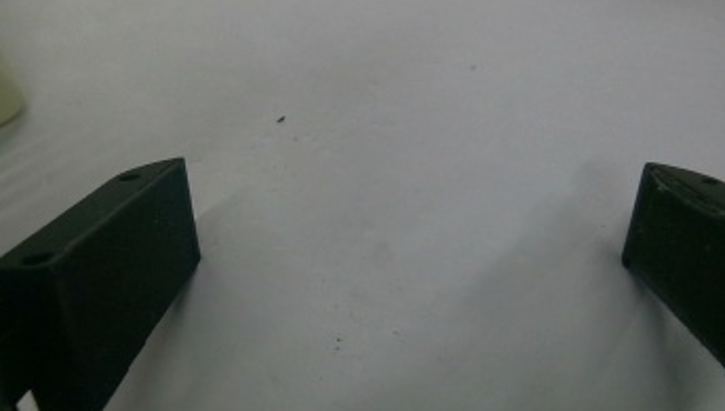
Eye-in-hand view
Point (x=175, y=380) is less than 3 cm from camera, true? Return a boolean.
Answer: False
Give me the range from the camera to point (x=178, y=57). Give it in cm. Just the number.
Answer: 11.9
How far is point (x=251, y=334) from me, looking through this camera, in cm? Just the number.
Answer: 9.0
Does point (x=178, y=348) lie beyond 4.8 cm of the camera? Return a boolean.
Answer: True
